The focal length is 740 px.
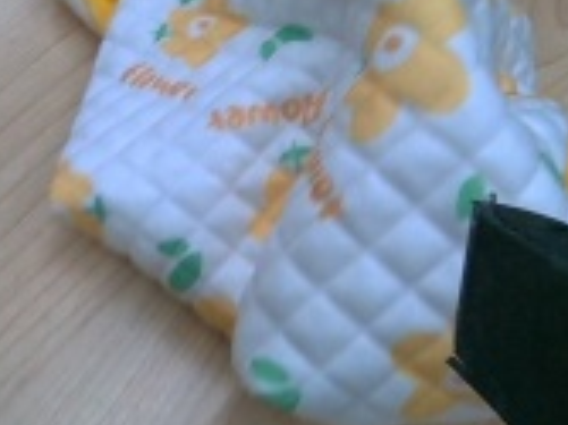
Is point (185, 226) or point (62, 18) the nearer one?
point (185, 226)

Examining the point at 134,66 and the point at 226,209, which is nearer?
the point at 226,209

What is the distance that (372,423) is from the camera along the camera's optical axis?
0.559ft

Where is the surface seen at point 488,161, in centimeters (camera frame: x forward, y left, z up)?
(15.1, -3.7, 1.0)

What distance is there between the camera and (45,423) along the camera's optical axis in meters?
0.174

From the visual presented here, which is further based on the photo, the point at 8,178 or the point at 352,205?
the point at 8,178

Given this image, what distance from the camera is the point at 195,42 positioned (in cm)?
21.4

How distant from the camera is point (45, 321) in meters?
0.189

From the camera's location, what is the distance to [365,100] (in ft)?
0.538

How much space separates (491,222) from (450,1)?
8.3cm

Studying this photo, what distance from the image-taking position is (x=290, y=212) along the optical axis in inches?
6.73

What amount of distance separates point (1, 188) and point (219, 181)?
0.229 ft

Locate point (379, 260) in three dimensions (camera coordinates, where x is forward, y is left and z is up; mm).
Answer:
(161, -19, -10)

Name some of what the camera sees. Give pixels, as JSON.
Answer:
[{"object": "garment", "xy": [314, 124]}]

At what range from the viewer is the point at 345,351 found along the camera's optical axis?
16.4 centimetres

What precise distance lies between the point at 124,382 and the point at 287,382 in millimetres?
45

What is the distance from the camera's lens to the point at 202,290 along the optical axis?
18.4 centimetres

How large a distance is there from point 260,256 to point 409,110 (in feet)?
0.156
